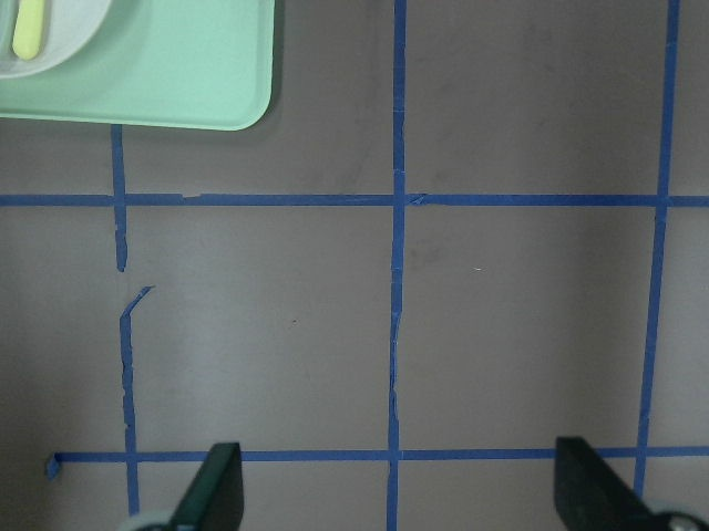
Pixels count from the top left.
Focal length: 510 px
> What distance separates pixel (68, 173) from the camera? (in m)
around 0.442 m
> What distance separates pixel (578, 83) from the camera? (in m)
around 0.445 m
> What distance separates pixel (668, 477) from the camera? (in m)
around 0.493 m
